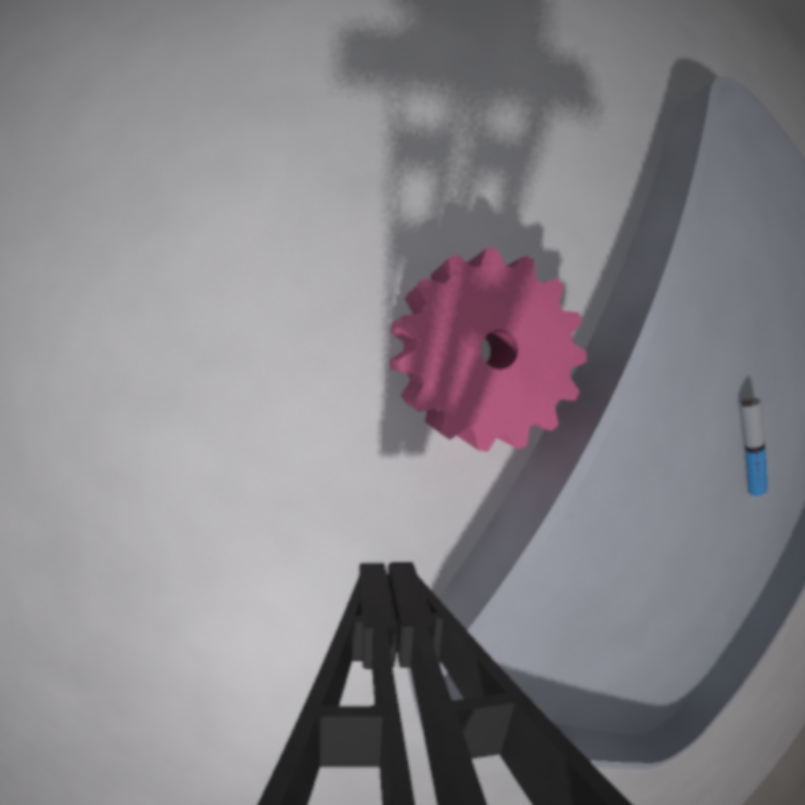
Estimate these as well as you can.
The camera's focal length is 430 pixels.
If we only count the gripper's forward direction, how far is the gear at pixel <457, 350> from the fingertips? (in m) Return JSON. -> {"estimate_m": 0.007}
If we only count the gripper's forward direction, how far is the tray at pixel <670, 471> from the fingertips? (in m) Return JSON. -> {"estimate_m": 0.029}
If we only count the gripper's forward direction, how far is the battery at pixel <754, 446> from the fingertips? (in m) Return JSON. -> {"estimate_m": 0.021}
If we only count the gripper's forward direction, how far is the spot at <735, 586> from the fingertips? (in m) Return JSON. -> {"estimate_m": 0.033}
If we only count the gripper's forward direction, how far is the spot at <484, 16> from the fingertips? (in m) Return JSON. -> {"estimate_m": 0.024}
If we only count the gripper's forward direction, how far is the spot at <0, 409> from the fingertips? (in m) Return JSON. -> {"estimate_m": 0.027}
